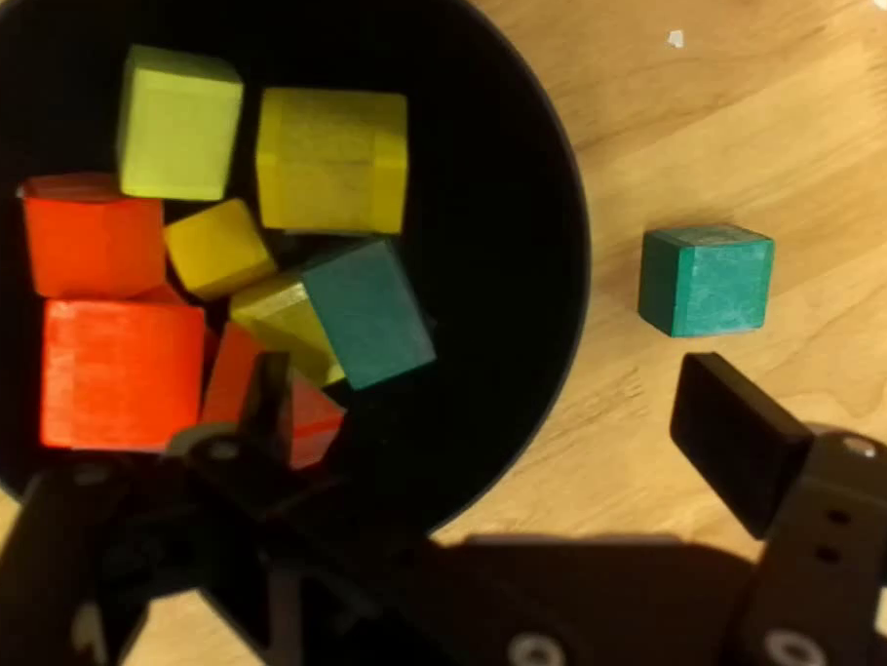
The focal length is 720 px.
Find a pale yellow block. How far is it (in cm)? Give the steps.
Location: (180, 135)
Edges: (168, 199), (188, 53)
Size in pixels = sqrt((188 - 168)**2 + (199 - 53)**2) = 147 px
Real size ~ 3.9 cm
Depth = focal length * real size / size in pixels = 720 * 3.9 / 147 = 19.1 cm
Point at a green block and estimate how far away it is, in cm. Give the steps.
Location: (370, 312)
Edges: (341, 249), (394, 376)
Size in pixels = sqrt((394 - 341)**2 + (376 - 249)**2) = 138 px
Real size ~ 4.1 cm
Depth = focal length * real size / size in pixels = 720 * 4.1 / 138 = 21.4 cm
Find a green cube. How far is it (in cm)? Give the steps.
Location: (720, 284)
Edges: (706, 225), (706, 335)
Size in pixels = 335 - 225 = 110 px
Real size ~ 3.8 cm
Depth = focal length * real size / size in pixels = 720 * 3.8 / 110 = 24.9 cm
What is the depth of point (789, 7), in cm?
23.7
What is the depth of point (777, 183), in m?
0.258
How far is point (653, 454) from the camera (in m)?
0.290
